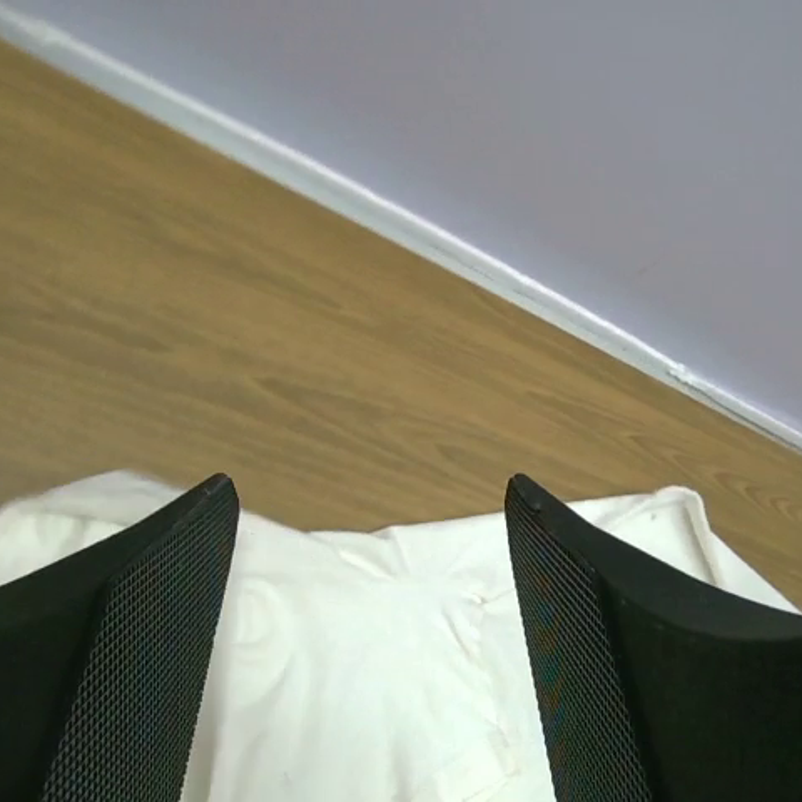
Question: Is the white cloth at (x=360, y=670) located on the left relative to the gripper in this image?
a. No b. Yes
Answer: b

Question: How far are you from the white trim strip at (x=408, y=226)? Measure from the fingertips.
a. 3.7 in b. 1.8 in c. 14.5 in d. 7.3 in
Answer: c

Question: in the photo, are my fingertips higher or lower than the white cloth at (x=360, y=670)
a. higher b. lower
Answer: a

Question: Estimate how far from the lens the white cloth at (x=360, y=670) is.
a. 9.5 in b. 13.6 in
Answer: b

